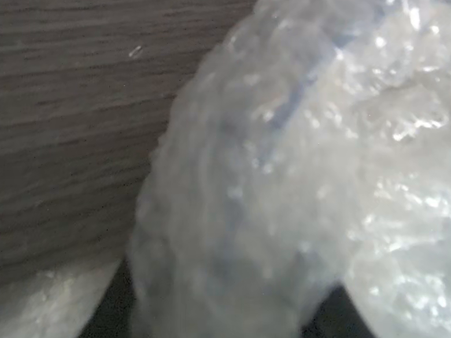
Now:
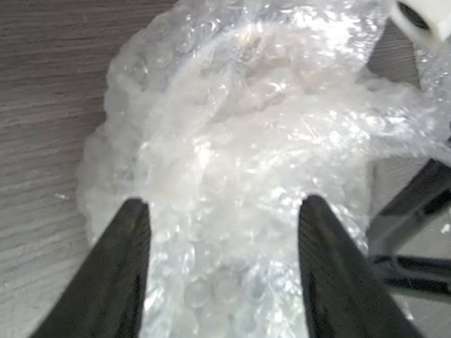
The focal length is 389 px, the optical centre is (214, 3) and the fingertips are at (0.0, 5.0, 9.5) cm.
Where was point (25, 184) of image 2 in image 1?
out of view
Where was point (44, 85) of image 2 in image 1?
[15, 90]
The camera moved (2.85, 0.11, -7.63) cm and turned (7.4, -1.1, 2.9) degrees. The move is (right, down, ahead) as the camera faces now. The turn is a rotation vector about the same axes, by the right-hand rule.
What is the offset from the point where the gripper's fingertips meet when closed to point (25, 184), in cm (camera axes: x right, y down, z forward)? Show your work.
Match in image 1: out of view, so can't triangulate
Depth ≈ 16.0 cm
Right of the camera ≈ -7.8 cm
Down from the camera ≈ 7.0 cm
Offset = (right, down, depth) − fingertips = (-7.8, 7.0, 16.0) − (0.0, 5.0, 9.5) = (-7.8, 2.0, 6.5) cm
Is that point where the fingertips would close? no
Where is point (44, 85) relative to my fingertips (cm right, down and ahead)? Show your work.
Match in image 1: (15, 90)
Lens distortion: small
With the camera's turn undone = (15, 90) rotated by (-7.4, 1.1, -2.9) degrees = (23, 154)
Shift in y = 154 − 85 = 69 px
Pixels from centre = 154 − 3 = 151 px
Depth = (focal length × move down − pixels from centre × move ahead) ÷ shift = (389 × 0.11 − 151 × (-7.63)) ÷ 69 = (42.79 − (-1152.13)) ÷ 69 = 1194.92 ÷ 69 = 17.3 cm
Right of the camera ≈ -7.5 cm
Down from the camera ≈ 3.4 cm
Offset = (right, down, depth) − fingertips = (-7.5, 3.4, 17.3) − (0.0, 5.0, 9.5) = (-7.5, -1.6, 7.8) cm
Is that point where the fingertips would close? no
